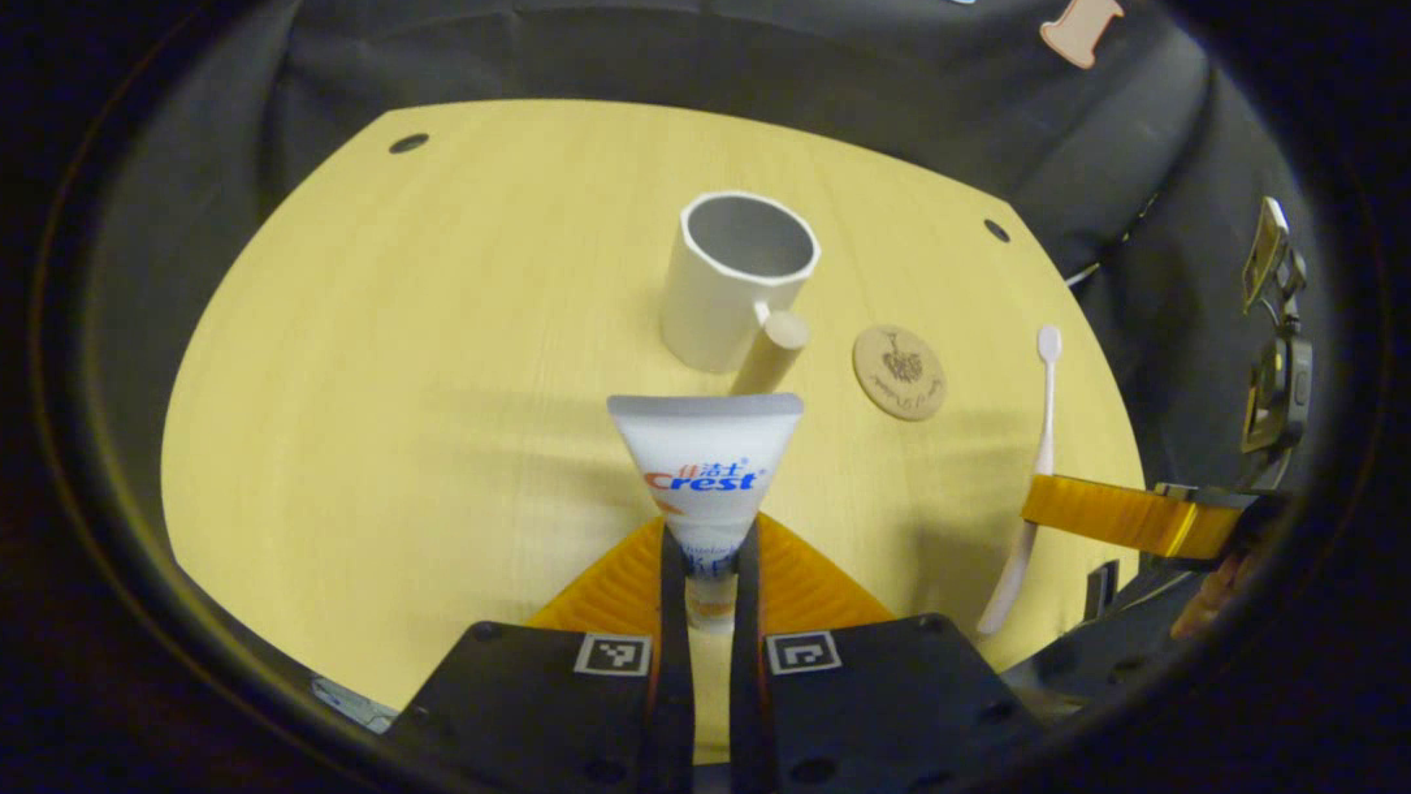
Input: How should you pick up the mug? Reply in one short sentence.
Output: Grip it firmly by its handle and keep it upright.
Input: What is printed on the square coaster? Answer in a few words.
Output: The coaster is round, with a dark design and lettering.
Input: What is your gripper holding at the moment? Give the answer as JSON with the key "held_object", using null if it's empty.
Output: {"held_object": "Crest toothpaste tube"}
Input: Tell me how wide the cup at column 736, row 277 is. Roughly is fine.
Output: Just about 7 cm.
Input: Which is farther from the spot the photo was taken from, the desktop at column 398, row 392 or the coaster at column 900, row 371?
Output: I think the coaster.
